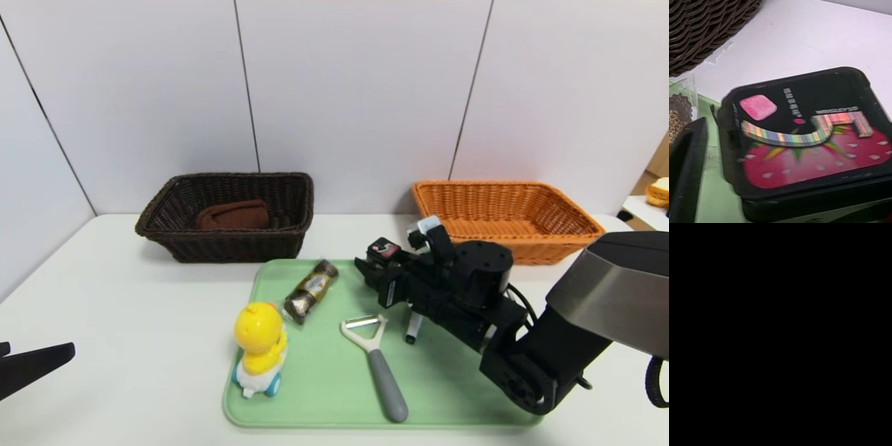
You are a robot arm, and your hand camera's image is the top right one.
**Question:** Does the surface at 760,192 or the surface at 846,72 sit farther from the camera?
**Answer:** The surface at 846,72

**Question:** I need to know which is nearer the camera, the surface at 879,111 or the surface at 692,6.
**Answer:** The surface at 879,111

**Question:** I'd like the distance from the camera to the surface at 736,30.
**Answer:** 288mm

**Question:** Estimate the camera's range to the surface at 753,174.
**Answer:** 76mm

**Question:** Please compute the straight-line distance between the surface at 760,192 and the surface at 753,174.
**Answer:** 5mm

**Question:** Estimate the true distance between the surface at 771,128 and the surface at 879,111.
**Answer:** 28mm

